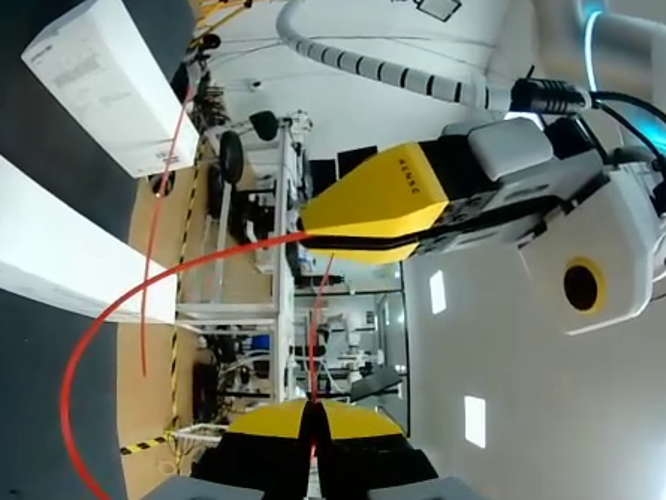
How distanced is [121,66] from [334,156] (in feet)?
12.35

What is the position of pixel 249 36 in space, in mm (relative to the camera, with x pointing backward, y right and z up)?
(-2050, -641, 1725)

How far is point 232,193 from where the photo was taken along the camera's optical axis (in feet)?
9.59

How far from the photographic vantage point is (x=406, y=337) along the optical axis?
5.42 metres

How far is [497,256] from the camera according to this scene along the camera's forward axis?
2.90m

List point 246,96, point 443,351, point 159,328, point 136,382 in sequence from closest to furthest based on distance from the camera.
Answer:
point 136,382 < point 159,328 < point 246,96 < point 443,351

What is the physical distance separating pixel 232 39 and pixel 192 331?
2323 millimetres

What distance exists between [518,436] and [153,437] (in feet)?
9.47

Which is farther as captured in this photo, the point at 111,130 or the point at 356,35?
the point at 356,35

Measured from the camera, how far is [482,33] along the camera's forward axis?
2069 mm

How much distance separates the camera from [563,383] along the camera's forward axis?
1.72 m

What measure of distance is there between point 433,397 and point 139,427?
4.29 m

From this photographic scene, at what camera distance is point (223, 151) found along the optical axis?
1.56 m

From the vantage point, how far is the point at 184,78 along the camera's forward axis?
149.6 cm

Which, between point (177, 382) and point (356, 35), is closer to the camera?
point (177, 382)

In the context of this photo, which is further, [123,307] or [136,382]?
[136,382]

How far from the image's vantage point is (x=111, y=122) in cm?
29.2

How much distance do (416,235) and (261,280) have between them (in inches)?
159.95

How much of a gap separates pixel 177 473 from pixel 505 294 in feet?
10.25

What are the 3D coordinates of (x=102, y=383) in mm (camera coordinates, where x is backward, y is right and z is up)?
(-299, -296, -171)

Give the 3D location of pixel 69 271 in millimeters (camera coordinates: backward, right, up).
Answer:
(-177, -198, -14)

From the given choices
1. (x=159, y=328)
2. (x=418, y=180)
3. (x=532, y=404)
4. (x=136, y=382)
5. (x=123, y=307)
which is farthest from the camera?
(x=532, y=404)

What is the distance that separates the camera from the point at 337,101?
9.659ft
